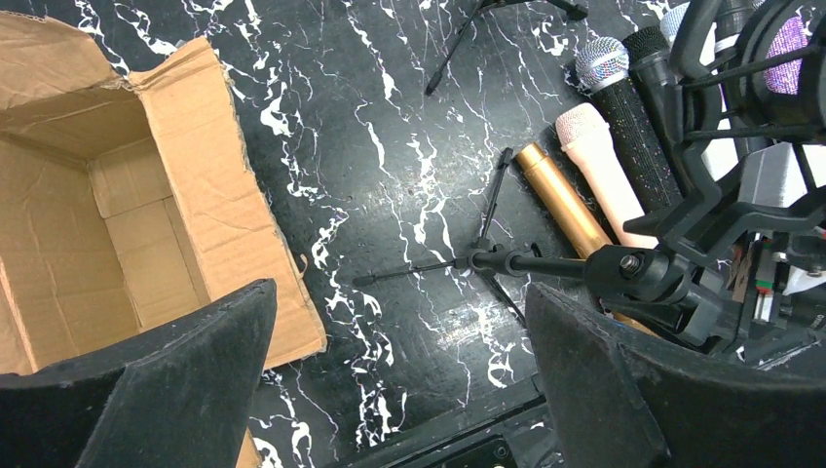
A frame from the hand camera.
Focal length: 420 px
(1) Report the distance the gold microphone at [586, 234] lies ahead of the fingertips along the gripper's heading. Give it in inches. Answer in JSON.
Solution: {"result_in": 7.5}
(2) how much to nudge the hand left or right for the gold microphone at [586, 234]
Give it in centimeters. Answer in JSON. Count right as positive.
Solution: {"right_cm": 18.5}
